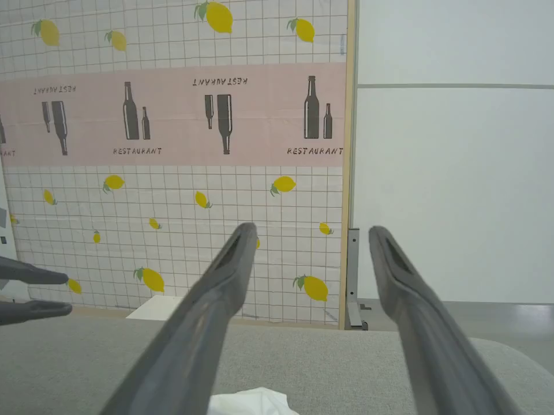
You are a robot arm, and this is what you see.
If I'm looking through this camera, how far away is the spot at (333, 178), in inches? 35.2 inches
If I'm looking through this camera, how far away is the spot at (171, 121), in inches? 37.9 inches
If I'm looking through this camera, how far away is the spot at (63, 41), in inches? 38.6 inches
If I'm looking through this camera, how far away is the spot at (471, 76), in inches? 36.4 inches
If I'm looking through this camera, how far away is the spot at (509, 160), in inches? 37.5 inches
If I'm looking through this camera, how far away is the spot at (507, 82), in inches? 35.7 inches
